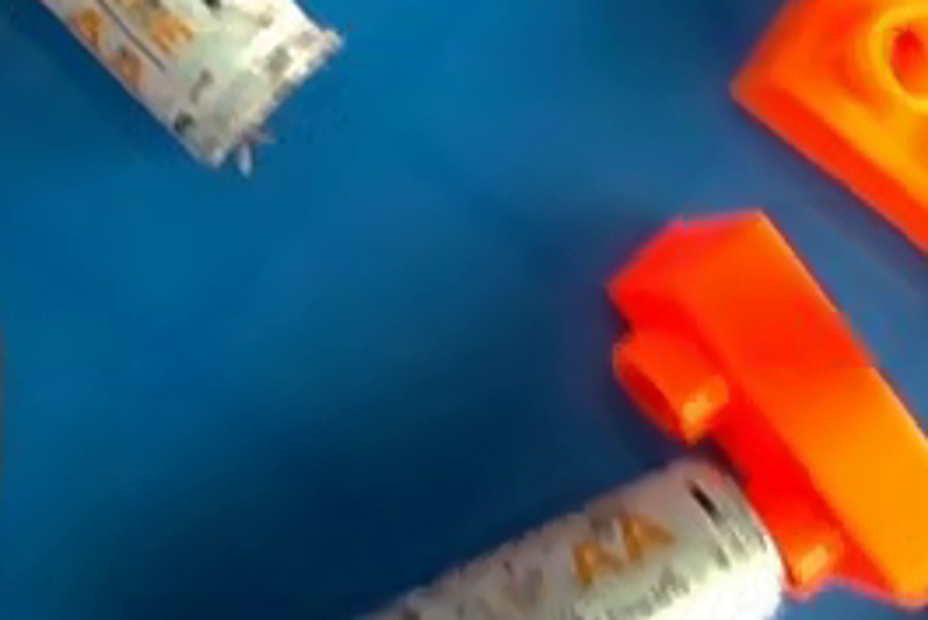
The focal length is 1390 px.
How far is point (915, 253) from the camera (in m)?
0.12
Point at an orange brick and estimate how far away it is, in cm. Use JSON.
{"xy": [800, 404], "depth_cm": 10.6}
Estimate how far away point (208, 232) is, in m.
0.11
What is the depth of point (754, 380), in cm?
10.6
